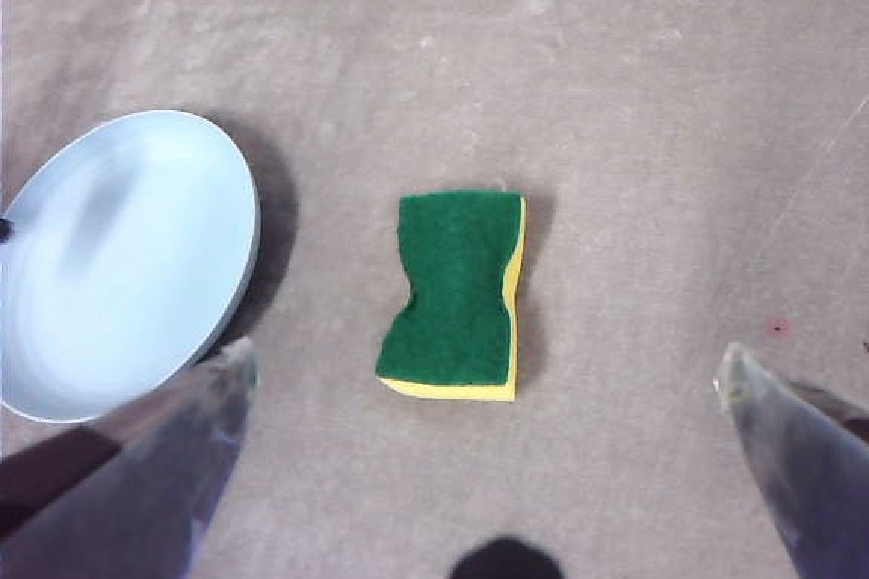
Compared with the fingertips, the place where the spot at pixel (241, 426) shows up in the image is lower.
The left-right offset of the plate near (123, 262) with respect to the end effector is 9.3 in left.
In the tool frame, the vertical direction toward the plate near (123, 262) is down.
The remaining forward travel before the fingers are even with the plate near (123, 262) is 11.2 in.
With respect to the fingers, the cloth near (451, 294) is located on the left.
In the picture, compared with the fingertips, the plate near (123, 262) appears higher.
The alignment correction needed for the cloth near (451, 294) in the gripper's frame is 0.8 in left and 3.0 in down.
